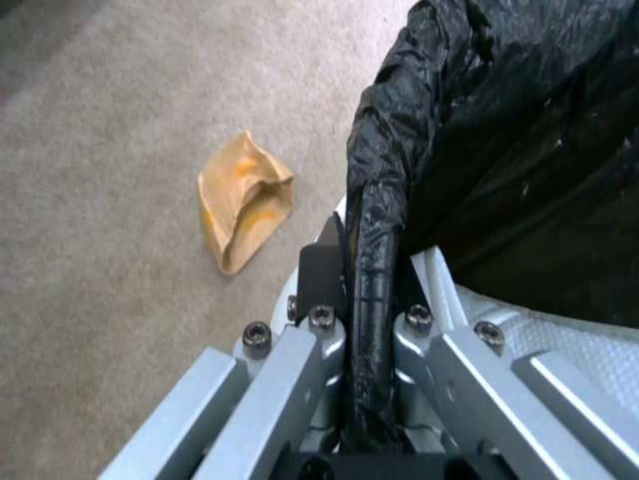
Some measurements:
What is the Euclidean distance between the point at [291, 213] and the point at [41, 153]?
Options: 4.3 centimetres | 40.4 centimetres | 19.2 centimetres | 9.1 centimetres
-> 40.4 centimetres
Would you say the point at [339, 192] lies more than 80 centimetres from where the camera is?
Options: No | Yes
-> No
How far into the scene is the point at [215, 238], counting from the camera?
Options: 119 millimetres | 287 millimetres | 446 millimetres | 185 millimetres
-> 446 millimetres
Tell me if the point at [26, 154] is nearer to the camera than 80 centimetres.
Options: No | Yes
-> Yes
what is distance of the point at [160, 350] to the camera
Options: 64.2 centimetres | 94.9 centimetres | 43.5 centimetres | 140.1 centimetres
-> 43.5 centimetres
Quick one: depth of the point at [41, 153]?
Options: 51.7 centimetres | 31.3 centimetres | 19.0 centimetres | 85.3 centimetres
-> 51.7 centimetres
